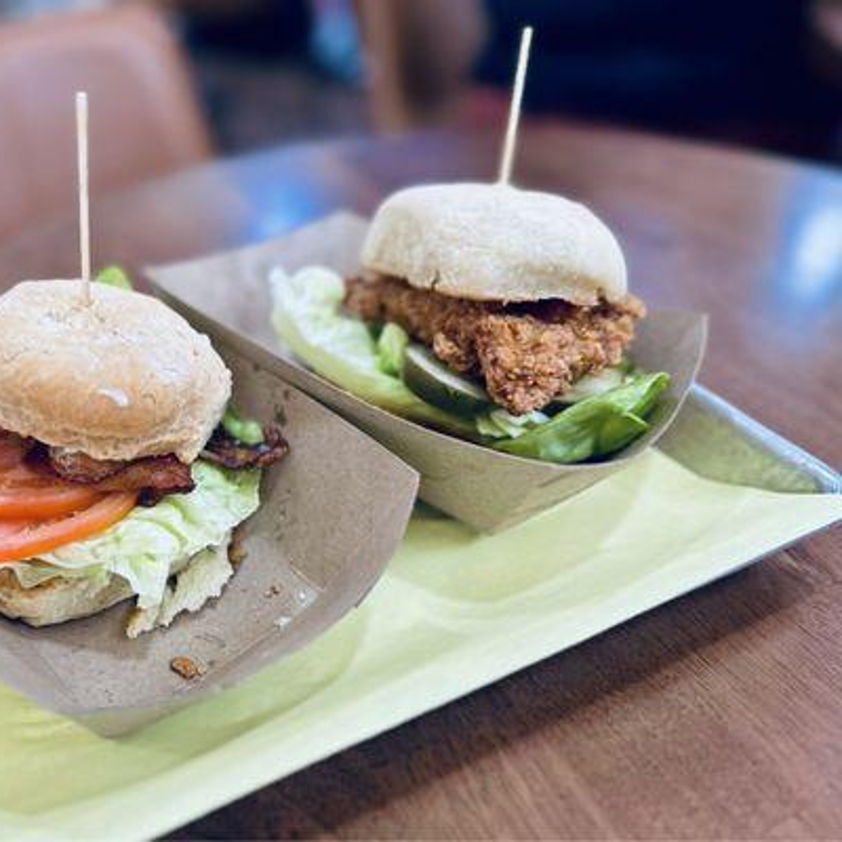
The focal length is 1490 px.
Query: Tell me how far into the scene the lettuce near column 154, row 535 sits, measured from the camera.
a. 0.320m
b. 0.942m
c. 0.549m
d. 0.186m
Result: c. 0.549m
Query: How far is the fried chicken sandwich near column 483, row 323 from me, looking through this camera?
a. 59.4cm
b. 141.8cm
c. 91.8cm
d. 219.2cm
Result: a. 59.4cm
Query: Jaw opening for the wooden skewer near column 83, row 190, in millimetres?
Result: 3mm
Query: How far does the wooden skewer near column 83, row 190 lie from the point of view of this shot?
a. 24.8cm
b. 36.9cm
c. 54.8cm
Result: c. 54.8cm
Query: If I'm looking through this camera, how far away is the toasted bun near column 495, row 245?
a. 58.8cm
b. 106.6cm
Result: a. 58.8cm
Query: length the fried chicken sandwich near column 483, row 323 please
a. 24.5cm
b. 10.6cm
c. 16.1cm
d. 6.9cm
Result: c. 16.1cm
